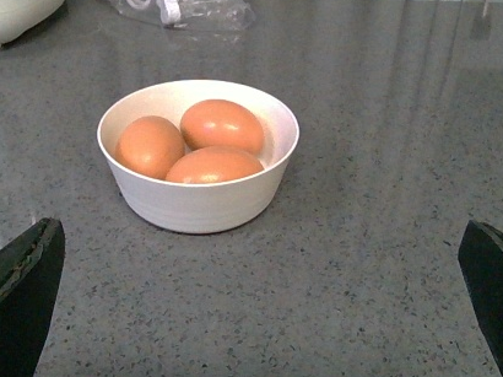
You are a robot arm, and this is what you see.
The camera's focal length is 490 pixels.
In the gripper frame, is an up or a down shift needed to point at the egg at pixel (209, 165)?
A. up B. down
B.

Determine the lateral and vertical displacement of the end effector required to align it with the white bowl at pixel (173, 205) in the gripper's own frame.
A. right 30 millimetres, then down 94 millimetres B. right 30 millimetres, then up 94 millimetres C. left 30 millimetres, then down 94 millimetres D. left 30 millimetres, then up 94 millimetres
C.

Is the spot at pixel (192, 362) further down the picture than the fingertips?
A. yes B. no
A.

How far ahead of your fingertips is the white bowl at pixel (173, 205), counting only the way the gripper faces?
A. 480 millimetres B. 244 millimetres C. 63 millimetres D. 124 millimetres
D.

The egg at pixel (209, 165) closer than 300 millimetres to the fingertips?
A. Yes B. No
A.

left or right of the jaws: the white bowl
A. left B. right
A.

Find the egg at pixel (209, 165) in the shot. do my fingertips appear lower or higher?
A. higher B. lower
B.

